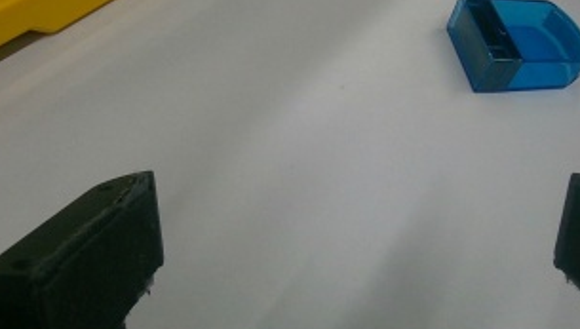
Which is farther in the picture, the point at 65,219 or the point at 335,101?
the point at 335,101

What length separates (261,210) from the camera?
163 millimetres

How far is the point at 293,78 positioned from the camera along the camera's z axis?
0.20m

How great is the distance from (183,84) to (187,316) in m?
0.11

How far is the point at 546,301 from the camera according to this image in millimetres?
143

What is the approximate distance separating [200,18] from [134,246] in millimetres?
176

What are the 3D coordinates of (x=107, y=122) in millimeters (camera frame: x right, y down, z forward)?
(-79, -18, 186)

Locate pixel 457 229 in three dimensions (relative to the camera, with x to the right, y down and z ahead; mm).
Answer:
(66, 26, 159)

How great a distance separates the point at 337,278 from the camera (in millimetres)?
148

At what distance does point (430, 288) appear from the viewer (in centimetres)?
14.6

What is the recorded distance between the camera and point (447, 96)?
0.20m

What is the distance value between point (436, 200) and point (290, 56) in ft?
0.34

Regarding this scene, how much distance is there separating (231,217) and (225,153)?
0.03 m

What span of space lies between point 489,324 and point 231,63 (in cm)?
16.0

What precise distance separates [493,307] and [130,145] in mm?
156

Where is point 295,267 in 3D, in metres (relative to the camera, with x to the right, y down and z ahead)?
(0.002, 0.037, 0.150)

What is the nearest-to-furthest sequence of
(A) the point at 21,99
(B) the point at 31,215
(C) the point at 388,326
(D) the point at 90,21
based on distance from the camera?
(C) the point at 388,326
(B) the point at 31,215
(A) the point at 21,99
(D) the point at 90,21

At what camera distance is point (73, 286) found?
0.213 ft

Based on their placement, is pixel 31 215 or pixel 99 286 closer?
pixel 99 286

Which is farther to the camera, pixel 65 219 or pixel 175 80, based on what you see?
pixel 175 80

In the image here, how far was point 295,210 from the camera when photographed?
163 millimetres

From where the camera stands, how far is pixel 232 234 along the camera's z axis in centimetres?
15.7

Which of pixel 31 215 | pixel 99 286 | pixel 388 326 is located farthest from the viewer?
pixel 31 215
